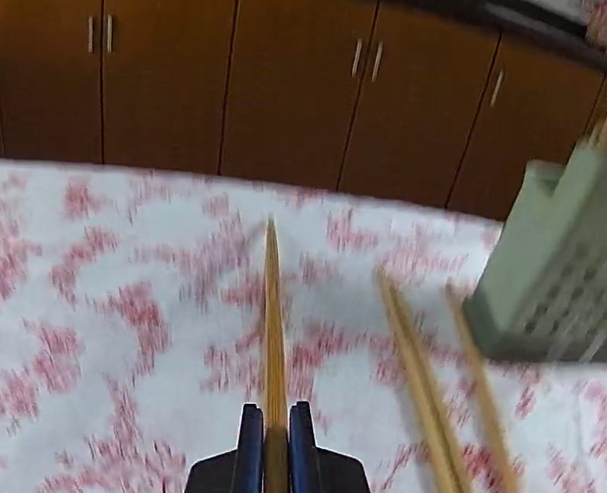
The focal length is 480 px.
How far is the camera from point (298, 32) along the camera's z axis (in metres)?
1.221

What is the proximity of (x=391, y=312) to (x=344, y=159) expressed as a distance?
1.218 metres

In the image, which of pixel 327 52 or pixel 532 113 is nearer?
pixel 327 52

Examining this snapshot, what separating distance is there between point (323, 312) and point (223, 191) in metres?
0.133

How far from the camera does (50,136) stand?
1349mm

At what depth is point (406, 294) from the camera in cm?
30.1

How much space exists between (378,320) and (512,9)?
189.3 centimetres

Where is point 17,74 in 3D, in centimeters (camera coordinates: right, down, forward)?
(-85.8, -55.5, 121.0)

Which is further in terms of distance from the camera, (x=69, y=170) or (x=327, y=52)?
(x=327, y=52)

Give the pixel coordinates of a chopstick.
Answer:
(274, 337)

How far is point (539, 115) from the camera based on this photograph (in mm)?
1359

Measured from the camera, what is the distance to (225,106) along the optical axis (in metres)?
1.340

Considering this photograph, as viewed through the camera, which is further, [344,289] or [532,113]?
[532,113]

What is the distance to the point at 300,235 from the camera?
0.328 meters

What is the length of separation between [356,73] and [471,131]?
1.327 feet

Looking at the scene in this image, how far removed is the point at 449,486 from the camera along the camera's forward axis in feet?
0.625

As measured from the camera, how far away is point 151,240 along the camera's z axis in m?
0.296

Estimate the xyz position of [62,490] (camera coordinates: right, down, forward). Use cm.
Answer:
(-9.7, 9.6, 15.6)
